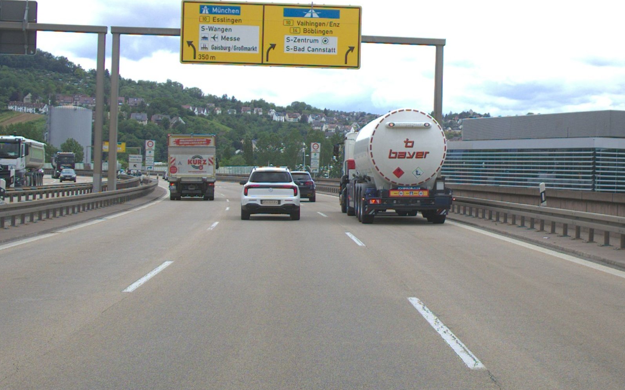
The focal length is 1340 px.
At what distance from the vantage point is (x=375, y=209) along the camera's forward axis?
40.0m

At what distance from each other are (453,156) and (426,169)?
861 millimetres

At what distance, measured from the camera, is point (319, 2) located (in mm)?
59727

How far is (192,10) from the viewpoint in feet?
202

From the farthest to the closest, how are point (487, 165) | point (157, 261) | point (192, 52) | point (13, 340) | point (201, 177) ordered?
1. point (201, 177)
2. point (192, 52)
3. point (487, 165)
4. point (157, 261)
5. point (13, 340)

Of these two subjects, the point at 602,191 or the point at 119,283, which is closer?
the point at 119,283

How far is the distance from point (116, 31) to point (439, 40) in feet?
47.2

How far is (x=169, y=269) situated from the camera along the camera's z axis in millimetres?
20804

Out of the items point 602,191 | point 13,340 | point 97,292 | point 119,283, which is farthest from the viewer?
point 602,191

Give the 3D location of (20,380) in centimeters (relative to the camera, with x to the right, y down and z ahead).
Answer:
(-215, 135, 987)

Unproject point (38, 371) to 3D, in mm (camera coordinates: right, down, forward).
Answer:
(-2104, 1347, 10287)

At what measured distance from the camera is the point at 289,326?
13.5 m

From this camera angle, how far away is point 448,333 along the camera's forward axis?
1299 cm

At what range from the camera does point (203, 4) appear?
5940cm

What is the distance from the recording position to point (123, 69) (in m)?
59.5

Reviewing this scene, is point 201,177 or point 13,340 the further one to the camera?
point 201,177

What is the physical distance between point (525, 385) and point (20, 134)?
70878mm

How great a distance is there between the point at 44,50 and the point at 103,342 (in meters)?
49.5

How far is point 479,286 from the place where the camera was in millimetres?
18255

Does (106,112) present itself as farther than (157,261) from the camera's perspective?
Yes

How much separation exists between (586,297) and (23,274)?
815 cm

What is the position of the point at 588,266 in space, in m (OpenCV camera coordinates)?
(4.62, 1.18, 22.40)

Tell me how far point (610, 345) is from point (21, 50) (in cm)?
5088
